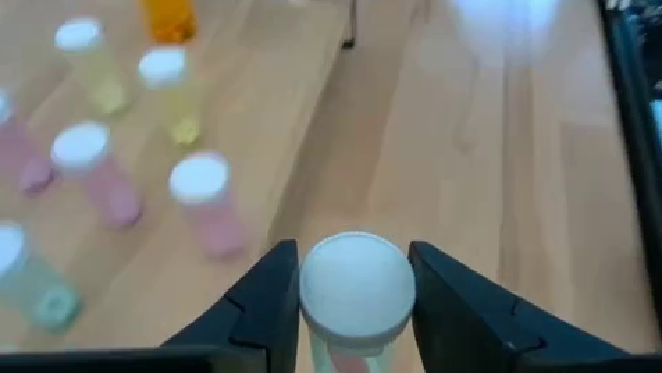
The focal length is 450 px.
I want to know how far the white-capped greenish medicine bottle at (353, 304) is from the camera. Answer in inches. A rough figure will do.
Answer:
I'd estimate 4 in.
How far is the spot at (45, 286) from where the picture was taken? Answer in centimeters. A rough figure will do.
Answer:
About 21 cm from the camera.
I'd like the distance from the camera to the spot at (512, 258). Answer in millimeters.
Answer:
I'd estimate 305 mm.
